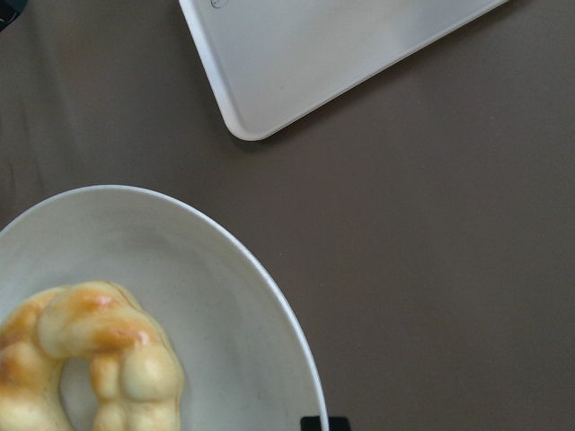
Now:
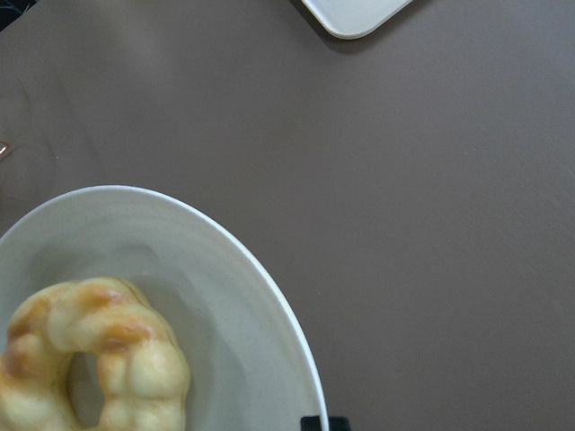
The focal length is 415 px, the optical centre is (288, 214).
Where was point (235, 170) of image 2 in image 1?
hidden
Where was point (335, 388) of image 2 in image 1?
out of view
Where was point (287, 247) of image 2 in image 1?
hidden
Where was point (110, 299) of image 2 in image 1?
moved
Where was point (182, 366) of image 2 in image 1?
moved
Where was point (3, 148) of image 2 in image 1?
out of view
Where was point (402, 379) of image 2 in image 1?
out of view
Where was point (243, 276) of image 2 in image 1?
moved
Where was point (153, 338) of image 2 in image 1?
moved
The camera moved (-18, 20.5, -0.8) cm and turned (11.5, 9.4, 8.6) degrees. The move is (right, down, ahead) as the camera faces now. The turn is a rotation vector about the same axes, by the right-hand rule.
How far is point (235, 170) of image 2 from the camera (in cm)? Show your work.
In image 1: hidden, so can't triangulate
Depth ≈ 41.6 cm
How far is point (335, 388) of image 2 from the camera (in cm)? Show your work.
In image 1: out of view, so can't triangulate
Depth ≈ 35.0 cm
